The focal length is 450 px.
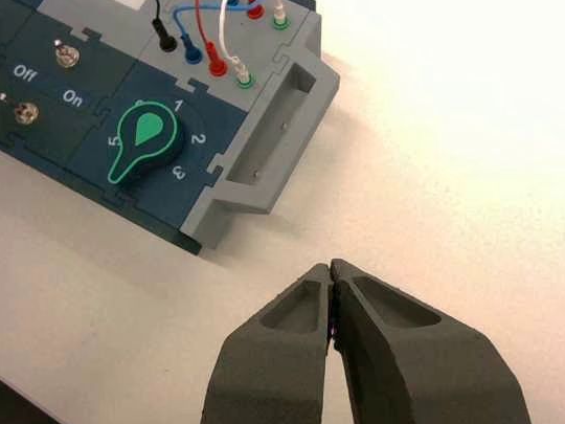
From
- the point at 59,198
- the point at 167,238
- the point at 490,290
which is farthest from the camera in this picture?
the point at 59,198

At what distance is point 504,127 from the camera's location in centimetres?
38.1

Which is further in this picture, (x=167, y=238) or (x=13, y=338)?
(x=13, y=338)

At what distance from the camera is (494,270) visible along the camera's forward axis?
36.0cm

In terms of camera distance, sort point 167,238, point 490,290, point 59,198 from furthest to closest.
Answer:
point 59,198
point 490,290
point 167,238

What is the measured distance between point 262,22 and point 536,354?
34.0 cm

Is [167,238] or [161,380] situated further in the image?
[161,380]

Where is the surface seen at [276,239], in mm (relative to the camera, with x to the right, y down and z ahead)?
(-4, 23, 381)

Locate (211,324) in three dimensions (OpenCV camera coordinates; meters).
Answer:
(-0.058, 0.094, 0.377)

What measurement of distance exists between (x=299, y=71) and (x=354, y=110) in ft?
0.25

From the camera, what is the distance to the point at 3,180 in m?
0.42

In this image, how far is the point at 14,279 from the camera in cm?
40.3

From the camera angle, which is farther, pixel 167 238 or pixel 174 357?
pixel 174 357

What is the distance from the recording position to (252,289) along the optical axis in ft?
1.24

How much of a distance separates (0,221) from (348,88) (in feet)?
1.12

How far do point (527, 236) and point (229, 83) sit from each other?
27.3 centimetres

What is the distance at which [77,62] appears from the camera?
0.35 meters

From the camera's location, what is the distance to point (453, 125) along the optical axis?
0.39 metres

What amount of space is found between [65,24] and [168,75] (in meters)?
0.10

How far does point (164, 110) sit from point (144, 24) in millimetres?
92

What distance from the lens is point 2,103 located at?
346 millimetres

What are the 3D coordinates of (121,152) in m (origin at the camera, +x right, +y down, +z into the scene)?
(-0.109, -0.041, 0.308)

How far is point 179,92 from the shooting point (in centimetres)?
33.8
